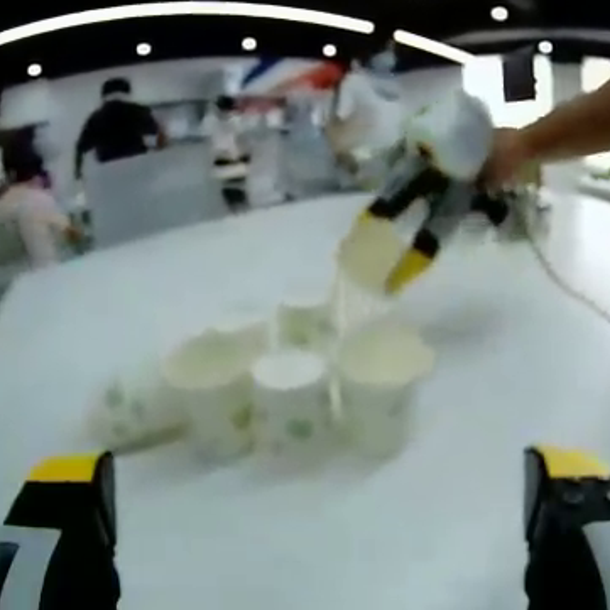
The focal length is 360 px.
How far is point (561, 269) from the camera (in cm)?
58.3
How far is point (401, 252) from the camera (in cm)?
34.5
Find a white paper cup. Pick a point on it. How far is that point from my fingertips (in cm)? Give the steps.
Where the fingertips would meet: pixel (301, 439), depth ≈ 12.4 cm
White paper cup: pixel (291, 379), depth ≈ 23.9 cm
Ahead = object depth − fingertip depth = 23.9 − 12.4 = 11.5 cm
Right of the fingertips ≈ -0.9 cm
Down from the fingertips ≈ 0.2 cm
Distance = √(ahead² + right² + down²) = √(11.5² + (-0.9)² + 0.2²) = 11.5 cm
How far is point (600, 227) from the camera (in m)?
0.894
